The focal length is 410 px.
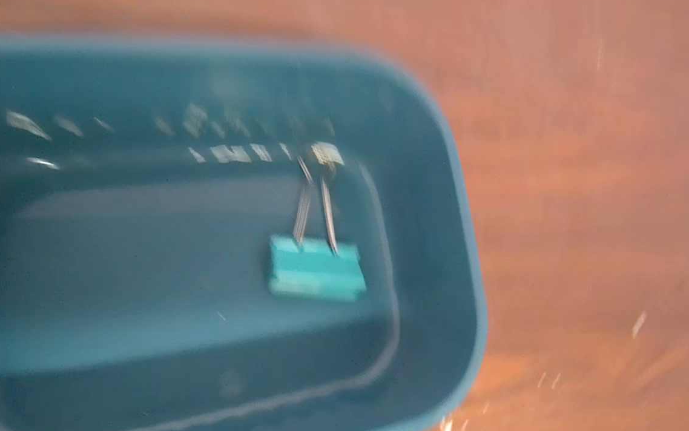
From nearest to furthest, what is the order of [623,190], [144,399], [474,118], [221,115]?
[144,399] → [221,115] → [474,118] → [623,190]

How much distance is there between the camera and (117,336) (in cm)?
18.8

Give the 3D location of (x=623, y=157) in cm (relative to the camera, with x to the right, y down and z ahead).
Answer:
(22.6, -4.0, 37.1)

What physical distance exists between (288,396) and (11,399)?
13.2 cm

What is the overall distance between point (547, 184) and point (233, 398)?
0.269 metres

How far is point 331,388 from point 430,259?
0.290ft

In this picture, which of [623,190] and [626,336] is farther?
[623,190]

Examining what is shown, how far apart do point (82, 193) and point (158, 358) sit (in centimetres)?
8.7

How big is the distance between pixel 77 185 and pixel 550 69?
34.7 centimetres

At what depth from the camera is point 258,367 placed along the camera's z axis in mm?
210

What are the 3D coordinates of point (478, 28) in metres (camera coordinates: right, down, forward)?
(0.096, -0.125, 0.340)

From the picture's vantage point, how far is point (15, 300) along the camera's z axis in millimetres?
175

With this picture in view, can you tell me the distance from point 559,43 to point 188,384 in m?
0.369

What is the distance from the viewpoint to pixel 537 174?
0.328 m

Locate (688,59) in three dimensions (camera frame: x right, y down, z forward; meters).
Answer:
(0.314, -0.129, 0.439)

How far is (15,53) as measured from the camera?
149 millimetres

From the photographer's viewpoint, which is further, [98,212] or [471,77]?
[471,77]

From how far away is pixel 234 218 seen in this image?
0.226m

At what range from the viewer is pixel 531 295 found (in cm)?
29.8

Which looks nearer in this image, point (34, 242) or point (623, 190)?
point (34, 242)

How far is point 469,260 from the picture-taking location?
0.206 meters

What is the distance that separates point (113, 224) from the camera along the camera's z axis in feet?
0.660

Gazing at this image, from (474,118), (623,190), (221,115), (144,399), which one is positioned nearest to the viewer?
(144,399)
